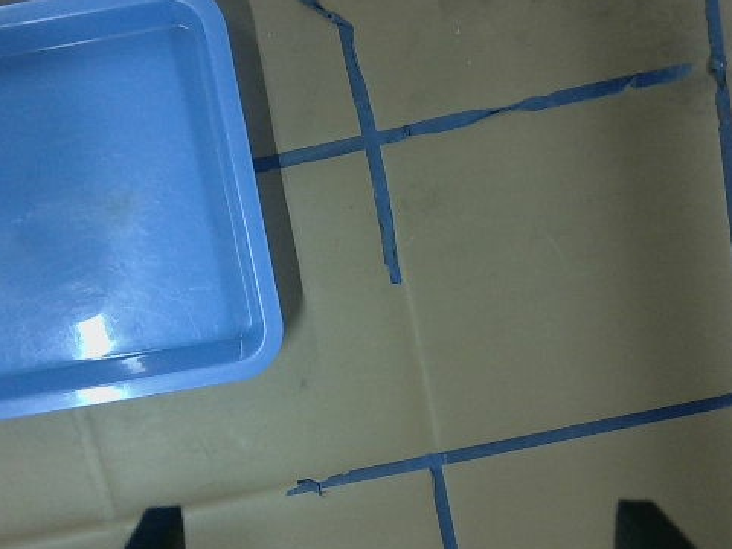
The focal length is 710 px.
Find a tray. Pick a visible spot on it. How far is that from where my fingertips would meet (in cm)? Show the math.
Where the fingertips would meet: at (395, 519), depth ~ 16.0 cm
Tray: at (60, 252), depth ~ 49.4 cm
Forward = object depth - fingertip depth = 49.4 - 16.0 = 33.4 cm
Right of the fingertips ~ -20.9 cm
Down from the fingertips ~ -6.6 cm
Distance = sqrt(forward**2 + right**2 + down**2) = sqrt(33.4**2 + (-20.9)**2 + (-6.6)**2) = 39.9 cm
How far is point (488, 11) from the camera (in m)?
0.47
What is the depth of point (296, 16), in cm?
46.6
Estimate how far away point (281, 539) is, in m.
0.54
